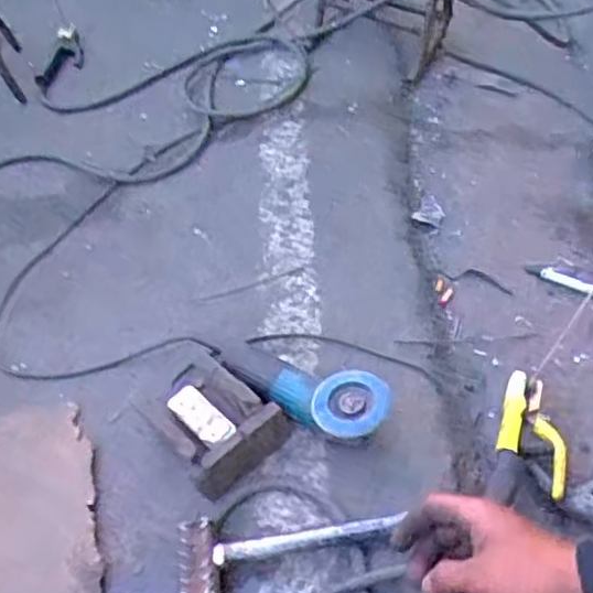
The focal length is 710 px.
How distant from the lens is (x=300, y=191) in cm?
122.4

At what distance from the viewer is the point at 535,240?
3.790 feet

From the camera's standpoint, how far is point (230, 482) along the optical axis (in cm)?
86.9

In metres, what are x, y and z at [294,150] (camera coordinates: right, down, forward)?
(-0.003, -0.258, 1.264)

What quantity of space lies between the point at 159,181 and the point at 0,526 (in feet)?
2.083

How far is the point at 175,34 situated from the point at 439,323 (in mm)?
947

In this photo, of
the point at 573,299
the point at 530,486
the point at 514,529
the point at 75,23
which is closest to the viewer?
the point at 514,529

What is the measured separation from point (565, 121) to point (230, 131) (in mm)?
608

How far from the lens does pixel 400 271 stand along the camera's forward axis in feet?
3.674

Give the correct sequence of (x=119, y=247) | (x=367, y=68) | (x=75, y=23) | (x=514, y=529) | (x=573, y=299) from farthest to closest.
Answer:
(x=75, y=23) > (x=367, y=68) > (x=119, y=247) > (x=573, y=299) > (x=514, y=529)

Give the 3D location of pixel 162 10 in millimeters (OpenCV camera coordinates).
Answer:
(-296, -633, 1596)

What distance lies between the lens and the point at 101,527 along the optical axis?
0.880 m

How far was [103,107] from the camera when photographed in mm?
1451

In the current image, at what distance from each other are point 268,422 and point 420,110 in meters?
0.744

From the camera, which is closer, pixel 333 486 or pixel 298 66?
pixel 333 486

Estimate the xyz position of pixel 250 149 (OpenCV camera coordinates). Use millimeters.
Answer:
(-82, -263, 1281)

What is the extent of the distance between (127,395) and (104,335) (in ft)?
0.485

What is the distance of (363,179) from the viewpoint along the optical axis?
124.1 centimetres

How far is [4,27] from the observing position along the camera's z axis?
61.02 inches

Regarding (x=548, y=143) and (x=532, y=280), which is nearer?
(x=532, y=280)

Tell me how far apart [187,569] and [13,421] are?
0.356 m

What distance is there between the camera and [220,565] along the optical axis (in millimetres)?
796

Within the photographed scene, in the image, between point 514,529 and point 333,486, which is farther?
point 333,486
